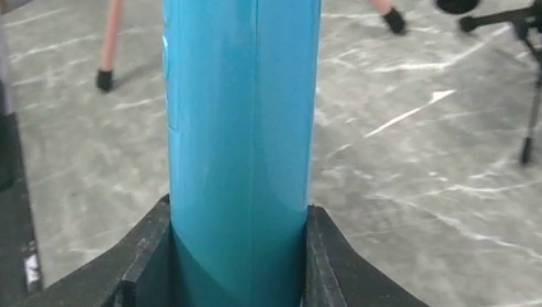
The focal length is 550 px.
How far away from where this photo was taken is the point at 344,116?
54.8 cm

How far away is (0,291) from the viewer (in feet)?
1.698

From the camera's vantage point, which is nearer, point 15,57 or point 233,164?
point 233,164

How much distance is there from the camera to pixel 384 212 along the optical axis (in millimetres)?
475

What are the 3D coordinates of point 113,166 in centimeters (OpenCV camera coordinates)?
(-16.6, 1.3, 58.2)

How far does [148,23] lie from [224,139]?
2.118 feet

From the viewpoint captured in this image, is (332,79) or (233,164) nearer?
(233,164)

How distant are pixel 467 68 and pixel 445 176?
12.9 cm

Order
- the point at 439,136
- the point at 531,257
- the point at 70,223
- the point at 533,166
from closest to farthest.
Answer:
the point at 531,257 < the point at 533,166 < the point at 439,136 < the point at 70,223

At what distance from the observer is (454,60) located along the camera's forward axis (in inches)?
21.91

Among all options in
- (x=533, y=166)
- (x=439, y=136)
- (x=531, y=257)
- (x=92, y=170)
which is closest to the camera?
(x=531, y=257)

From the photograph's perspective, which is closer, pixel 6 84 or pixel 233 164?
pixel 233 164

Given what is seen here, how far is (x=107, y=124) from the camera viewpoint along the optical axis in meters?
0.622

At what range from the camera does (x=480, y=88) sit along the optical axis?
52.9 cm

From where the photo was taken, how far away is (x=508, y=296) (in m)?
0.410

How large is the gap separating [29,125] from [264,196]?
1.996 feet

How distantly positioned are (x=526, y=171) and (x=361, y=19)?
256mm

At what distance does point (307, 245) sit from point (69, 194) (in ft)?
1.647

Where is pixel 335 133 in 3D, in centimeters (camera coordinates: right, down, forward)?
(6.2, -2.0, 53.9)

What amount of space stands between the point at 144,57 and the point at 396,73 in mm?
306

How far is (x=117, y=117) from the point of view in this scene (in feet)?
2.046

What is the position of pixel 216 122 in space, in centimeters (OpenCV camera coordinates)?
(-1.1, -0.6, 11.2)

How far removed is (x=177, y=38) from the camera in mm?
111
